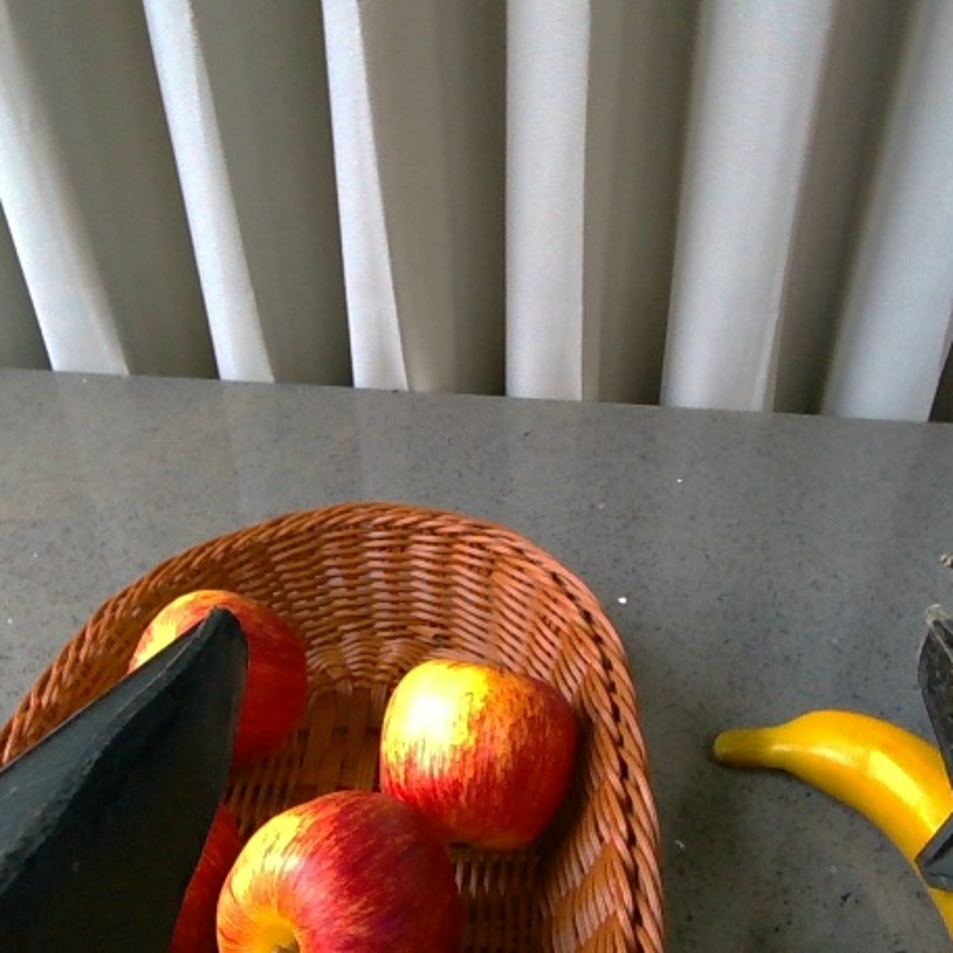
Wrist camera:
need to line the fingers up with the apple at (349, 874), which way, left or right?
I'd say left.

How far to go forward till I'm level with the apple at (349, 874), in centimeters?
7.0 centimeters.

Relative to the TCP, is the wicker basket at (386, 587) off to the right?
Nope.

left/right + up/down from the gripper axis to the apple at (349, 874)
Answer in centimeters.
It's 5.2 centimeters left and 15.1 centimeters down.

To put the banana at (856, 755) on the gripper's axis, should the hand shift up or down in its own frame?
It's down in the gripper's frame.

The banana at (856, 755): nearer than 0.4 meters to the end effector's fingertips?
Yep.

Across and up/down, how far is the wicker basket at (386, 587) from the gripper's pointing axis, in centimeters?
Move 6.6 centimeters left and 20.0 centimeters down.

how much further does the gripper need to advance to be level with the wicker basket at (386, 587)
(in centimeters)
26.3 centimeters along the approach axis.

